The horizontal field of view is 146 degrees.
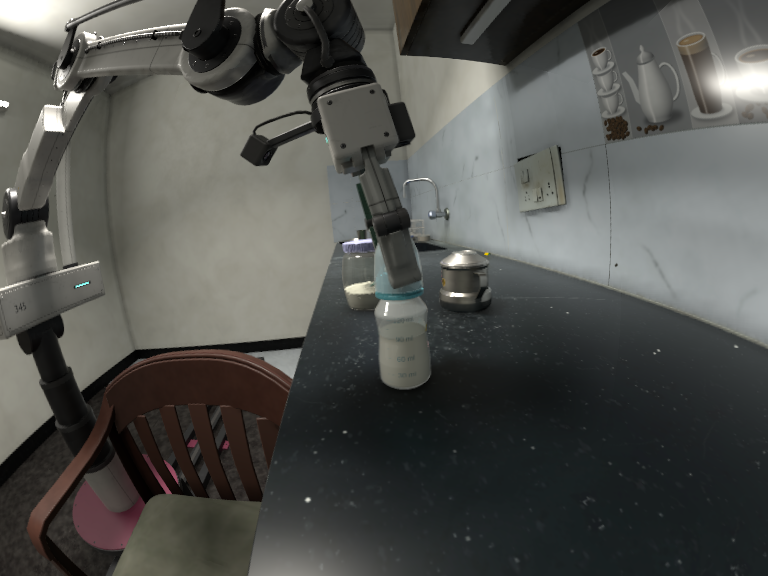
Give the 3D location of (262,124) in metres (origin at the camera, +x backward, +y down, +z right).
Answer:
(-0.238, -0.153, -0.113)

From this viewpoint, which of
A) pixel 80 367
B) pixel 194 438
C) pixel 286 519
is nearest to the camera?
pixel 286 519

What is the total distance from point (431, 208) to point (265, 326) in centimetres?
159.4

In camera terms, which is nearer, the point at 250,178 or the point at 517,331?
the point at 517,331

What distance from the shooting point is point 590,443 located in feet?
0.54

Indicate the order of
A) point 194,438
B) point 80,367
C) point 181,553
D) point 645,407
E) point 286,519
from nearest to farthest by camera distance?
1. point 286,519
2. point 645,407
3. point 181,553
4. point 194,438
5. point 80,367

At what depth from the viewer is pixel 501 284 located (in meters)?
0.63

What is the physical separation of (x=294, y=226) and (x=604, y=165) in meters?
2.08

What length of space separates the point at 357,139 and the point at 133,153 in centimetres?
293.2

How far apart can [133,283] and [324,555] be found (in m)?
2.99

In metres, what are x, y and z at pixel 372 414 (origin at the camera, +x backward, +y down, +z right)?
(-0.243, 0.108, -0.010)

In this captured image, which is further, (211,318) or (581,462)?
(211,318)

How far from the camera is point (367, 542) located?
0.12 meters

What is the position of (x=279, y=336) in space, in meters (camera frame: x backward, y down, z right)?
(-2.369, 0.400, -0.862)

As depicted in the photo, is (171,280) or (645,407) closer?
(645,407)

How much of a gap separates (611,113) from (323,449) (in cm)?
70.6

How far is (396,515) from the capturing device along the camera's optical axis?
0.459 ft

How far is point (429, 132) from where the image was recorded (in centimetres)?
156.5

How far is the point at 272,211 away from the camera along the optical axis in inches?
84.59

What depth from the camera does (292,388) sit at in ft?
0.96

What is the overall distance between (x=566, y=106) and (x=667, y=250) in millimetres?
402

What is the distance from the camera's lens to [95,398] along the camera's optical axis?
1471 mm

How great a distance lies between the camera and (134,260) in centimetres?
204.2
